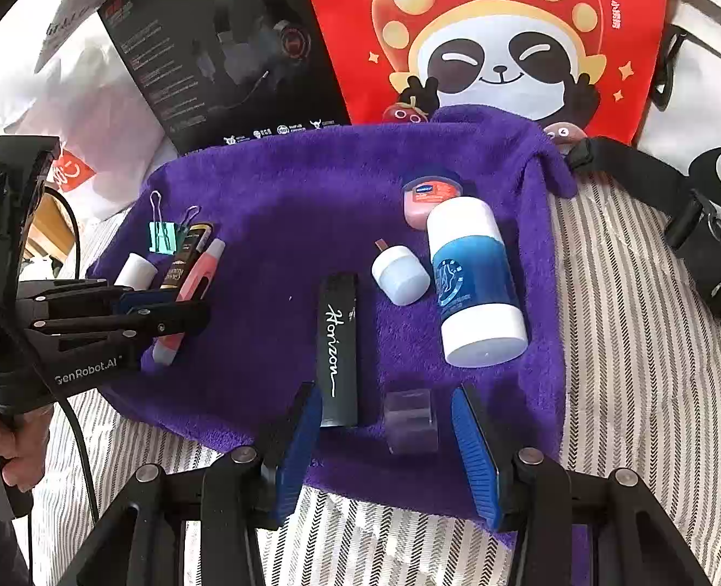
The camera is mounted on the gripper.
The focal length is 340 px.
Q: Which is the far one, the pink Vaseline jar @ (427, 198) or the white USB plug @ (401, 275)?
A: The pink Vaseline jar.
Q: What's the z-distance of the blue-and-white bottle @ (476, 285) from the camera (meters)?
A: Around 0.127 meters.
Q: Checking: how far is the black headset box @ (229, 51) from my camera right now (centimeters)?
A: Around 20.6 centimeters.
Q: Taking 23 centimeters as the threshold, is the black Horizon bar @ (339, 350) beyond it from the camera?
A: No.
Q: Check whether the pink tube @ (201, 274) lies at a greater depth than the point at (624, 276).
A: Yes.
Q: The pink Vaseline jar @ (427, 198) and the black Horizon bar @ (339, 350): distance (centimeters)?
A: Around 9.6 centimeters.
